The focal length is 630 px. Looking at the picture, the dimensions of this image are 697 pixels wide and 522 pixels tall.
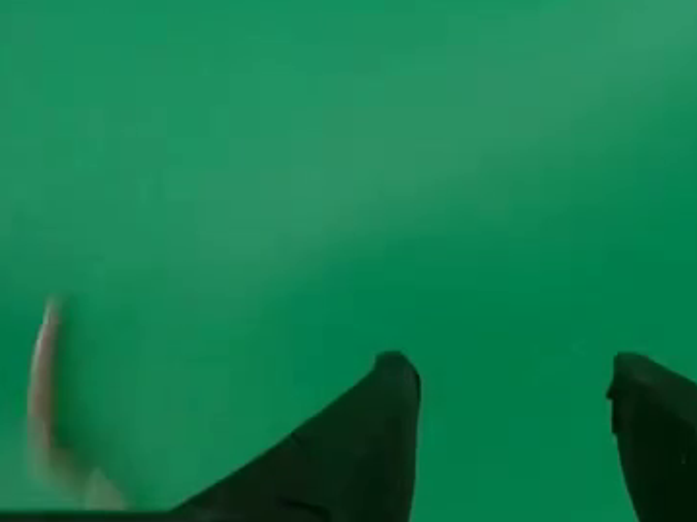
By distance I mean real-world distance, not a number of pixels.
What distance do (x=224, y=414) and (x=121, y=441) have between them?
0.140ft

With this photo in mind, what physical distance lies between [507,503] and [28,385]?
0.21 metres

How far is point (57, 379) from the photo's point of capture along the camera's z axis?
27.6 cm

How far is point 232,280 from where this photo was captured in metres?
0.28

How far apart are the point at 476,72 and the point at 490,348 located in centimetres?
12.1

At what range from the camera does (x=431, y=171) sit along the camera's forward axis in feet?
0.89

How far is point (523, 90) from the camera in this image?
0.27 metres

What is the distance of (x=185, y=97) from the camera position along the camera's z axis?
274 millimetres

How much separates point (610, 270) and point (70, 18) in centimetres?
24.9

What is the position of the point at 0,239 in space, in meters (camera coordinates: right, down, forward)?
(-0.137, -0.008, 0.277)

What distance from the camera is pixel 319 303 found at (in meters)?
0.27

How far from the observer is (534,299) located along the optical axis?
0.27 meters

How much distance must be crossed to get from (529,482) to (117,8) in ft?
0.87

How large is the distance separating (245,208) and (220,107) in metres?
0.04

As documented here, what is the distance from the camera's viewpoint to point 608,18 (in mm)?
268

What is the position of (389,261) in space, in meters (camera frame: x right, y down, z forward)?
(0.018, 0.000, 0.272)

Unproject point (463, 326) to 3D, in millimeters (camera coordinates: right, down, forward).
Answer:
(50, 29, 270)

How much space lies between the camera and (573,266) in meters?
0.27
